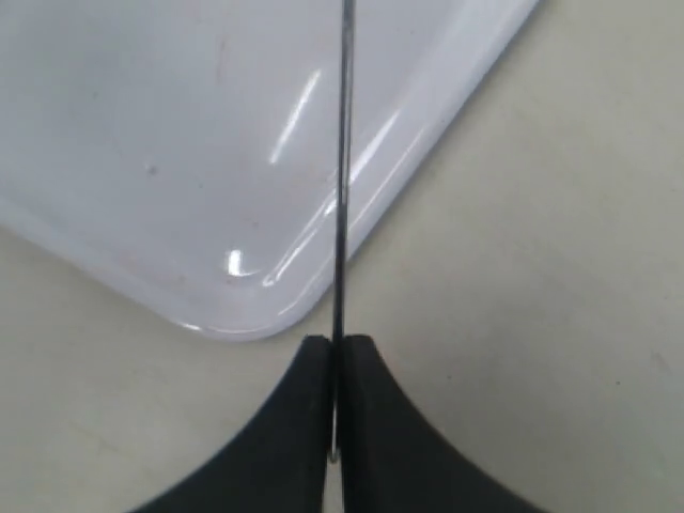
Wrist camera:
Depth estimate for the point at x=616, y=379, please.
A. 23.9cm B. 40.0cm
A
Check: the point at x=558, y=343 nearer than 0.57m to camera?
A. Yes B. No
A
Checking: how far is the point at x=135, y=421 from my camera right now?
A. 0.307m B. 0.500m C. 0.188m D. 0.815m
C
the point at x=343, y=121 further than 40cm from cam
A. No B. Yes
A
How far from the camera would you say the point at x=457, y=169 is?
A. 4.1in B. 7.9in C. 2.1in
B
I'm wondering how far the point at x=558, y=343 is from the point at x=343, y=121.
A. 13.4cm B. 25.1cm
A
